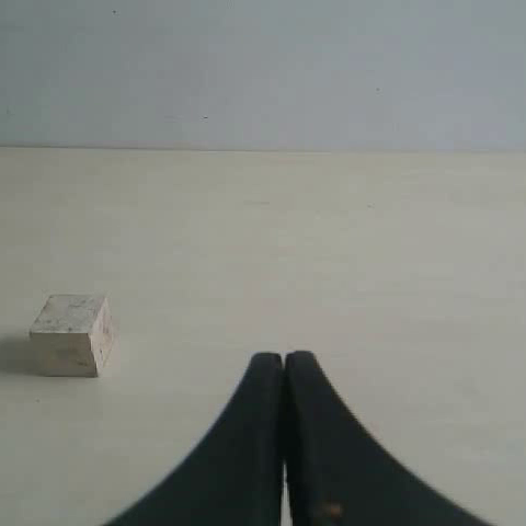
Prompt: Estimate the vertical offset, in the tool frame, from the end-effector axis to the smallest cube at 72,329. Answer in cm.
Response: 10 down

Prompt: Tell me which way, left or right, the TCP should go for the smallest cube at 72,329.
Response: left

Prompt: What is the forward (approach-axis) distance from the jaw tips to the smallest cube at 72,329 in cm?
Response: 20

